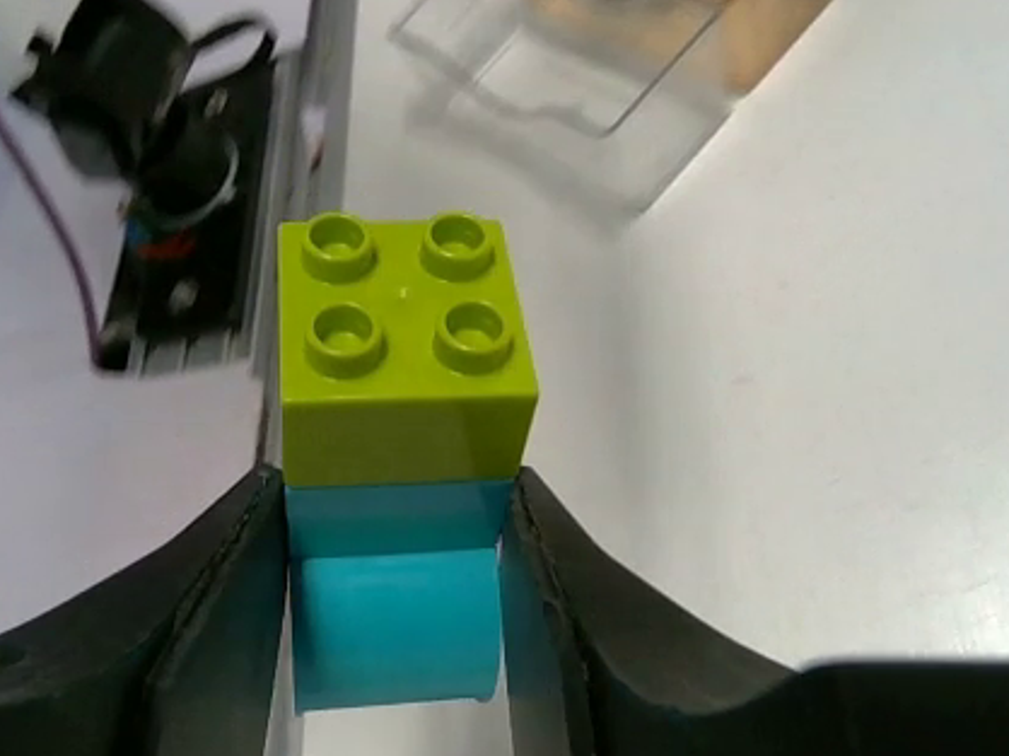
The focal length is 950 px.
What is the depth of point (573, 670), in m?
0.077
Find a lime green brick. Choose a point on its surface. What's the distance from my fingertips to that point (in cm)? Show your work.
Where the fingertips would meet: at (397, 489), depth ≈ 14.9 cm
Lime green brick: at (406, 363), depth ≈ 11.6 cm
Ahead = object depth - fingertip depth = 11.6 - 14.9 = -3.3 cm
Right of the fingertips ≈ 0.2 cm
Down from the fingertips ≈ -1.9 cm
Straight-line distance = √(ahead² + right² + down²) = √((-3.3)² + 0.2² + (-1.9)²) = 3.8 cm
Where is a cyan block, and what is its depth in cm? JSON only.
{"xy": [392, 629], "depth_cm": 14.1}
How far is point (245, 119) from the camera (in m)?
0.604
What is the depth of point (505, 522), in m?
0.131
